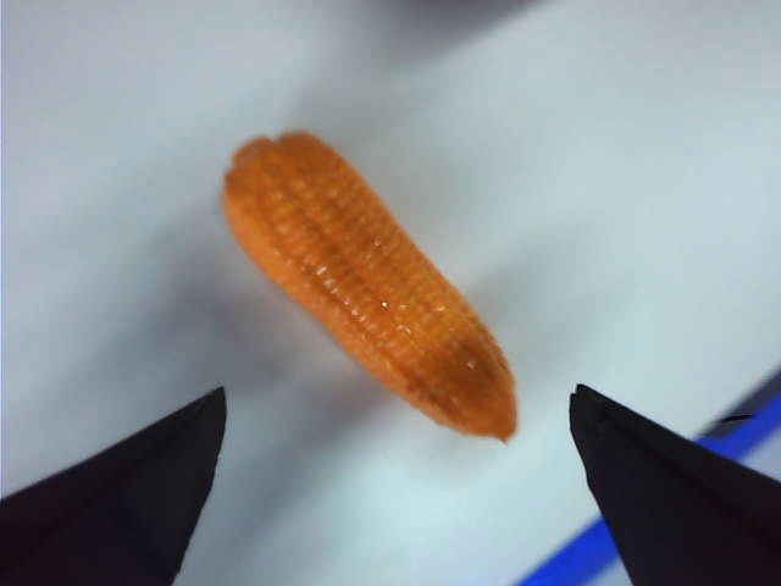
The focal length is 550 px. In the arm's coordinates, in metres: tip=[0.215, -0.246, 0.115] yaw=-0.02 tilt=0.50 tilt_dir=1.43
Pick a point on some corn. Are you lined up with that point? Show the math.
Corn: at (367, 285)
Going straight down, the gripper lands at: (388, 395)
Error right in the image ≈ -0.007 m
Error up in the image ≈ 0.037 m
Image right, in the arm's axes = (cos(yaw), sin(yaw)) = (cos(-0.02), sin(-0.02)) = (1.000, -0.020)
Image up, in the arm's axes = (-sin(yaw), cos(yaw)) = (0.020, 1.000)
Move = error right × image right + error up × image up = -0.007 × (1.000, -0.020) + 0.037 × (0.020, 1.000) = (-0.006, 0.037) m
New position = tip + move = (0.215, -0.246) + (-0.006, 0.037) = (0.209, -0.209) m
Length of the move = √((-0.006)² + 0.037²) = 0.037 m
Lined up (within 0.02 m)? 0.037 ≥ 0.02, so no
